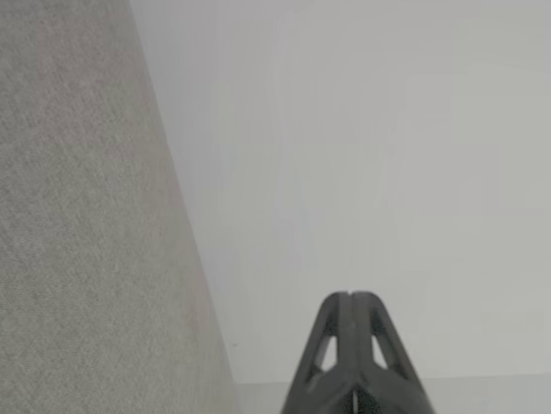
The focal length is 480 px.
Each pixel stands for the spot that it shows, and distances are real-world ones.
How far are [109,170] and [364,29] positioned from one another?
0.895 ft

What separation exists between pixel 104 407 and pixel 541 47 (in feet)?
1.46

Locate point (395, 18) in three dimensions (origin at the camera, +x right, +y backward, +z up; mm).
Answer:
(108, -435, 173)

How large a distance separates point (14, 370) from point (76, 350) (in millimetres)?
38

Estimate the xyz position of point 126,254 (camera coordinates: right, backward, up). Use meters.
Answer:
(-0.087, -0.298, -0.028)

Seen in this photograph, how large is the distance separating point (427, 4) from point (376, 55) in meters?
0.06

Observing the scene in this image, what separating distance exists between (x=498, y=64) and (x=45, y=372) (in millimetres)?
426

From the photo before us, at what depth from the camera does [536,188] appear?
0.48 meters

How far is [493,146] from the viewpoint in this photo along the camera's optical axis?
469 millimetres

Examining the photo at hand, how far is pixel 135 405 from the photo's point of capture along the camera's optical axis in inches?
11.33

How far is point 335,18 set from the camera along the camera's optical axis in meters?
0.44

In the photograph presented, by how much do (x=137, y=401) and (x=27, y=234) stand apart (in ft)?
0.41

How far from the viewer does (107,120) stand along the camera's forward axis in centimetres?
29.3

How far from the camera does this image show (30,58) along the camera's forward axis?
23.5 cm

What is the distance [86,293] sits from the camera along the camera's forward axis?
259 millimetres

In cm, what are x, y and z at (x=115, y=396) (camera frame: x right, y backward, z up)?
(-8.5, -26.9, -10.2)

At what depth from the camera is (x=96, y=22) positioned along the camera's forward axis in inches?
11.50

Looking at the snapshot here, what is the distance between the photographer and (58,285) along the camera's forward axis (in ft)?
0.78
